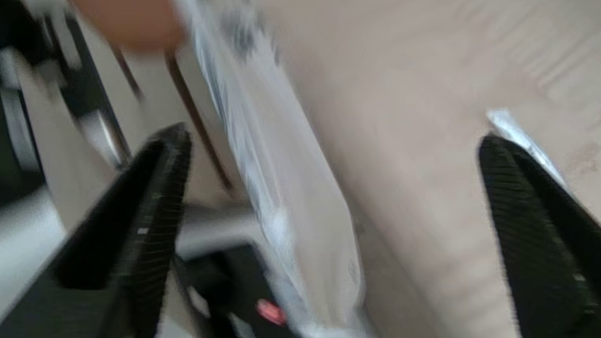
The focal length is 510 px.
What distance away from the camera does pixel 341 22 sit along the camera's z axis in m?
0.378

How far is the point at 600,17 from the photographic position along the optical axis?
342mm

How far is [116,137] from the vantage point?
560mm

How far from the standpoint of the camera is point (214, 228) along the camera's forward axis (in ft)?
2.985

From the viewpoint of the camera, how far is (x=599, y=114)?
31.2 centimetres

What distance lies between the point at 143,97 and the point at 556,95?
1.262 meters

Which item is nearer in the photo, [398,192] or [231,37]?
[231,37]

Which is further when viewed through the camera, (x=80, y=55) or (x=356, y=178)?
(x=80, y=55)

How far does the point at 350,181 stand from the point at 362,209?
0.066 feet

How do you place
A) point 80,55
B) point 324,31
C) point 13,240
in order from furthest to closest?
point 80,55 > point 324,31 > point 13,240

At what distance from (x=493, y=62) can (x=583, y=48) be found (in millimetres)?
58

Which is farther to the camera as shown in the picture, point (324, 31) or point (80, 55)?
point (80, 55)

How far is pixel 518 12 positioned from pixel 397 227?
0.581 ft

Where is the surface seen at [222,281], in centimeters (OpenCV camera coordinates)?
(-13.5, 19.3, 88.6)

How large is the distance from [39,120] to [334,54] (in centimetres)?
20.0

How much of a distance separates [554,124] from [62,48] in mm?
578

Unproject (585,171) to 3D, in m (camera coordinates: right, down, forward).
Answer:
(0.166, 0.001, 0.297)

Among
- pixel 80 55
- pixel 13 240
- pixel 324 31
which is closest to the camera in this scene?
pixel 13 240

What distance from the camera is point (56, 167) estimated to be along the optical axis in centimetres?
29.1

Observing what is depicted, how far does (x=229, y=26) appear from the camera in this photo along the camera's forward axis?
0.878 ft

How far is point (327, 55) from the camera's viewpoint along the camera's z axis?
36.8 cm

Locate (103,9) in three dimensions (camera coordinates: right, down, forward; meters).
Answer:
(-0.347, -0.281, 0.885)

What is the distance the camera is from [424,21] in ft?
1.198
